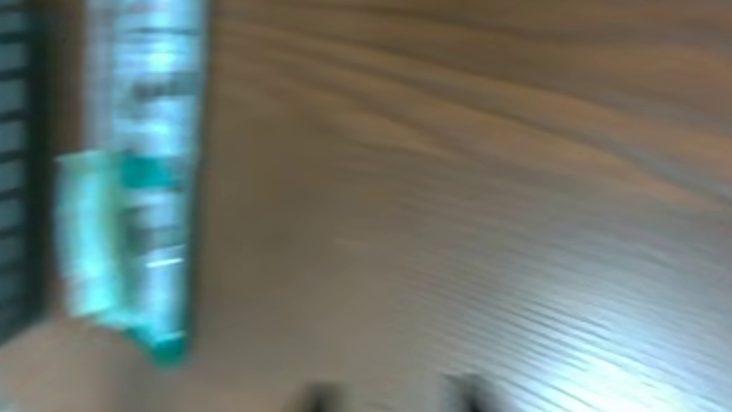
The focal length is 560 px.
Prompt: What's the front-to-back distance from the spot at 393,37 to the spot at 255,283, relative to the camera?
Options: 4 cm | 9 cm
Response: 9 cm

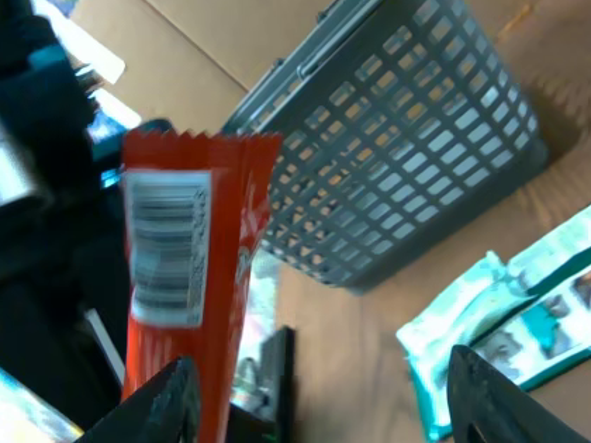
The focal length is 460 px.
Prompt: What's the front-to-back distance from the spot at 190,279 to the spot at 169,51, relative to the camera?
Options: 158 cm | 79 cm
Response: 79 cm

